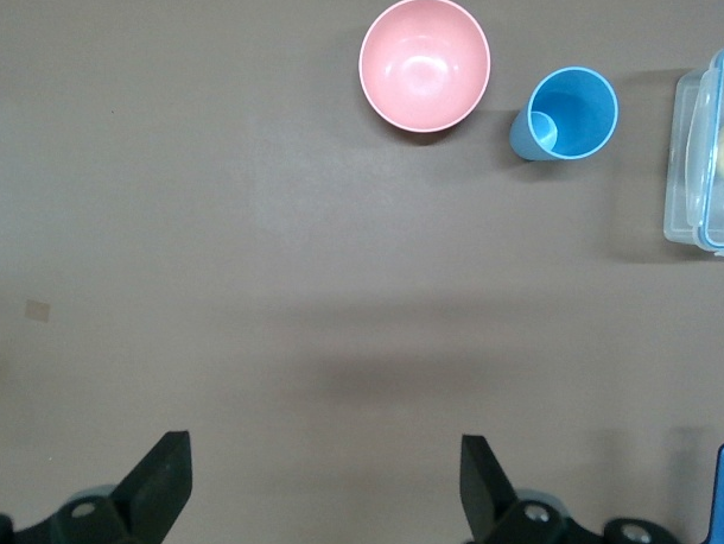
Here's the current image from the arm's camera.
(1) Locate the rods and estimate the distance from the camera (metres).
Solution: I don't see any rods in this image.
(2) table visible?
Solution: Yes
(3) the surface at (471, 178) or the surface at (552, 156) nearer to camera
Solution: The surface at (552, 156)
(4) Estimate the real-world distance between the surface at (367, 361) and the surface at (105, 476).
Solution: 0.375 m
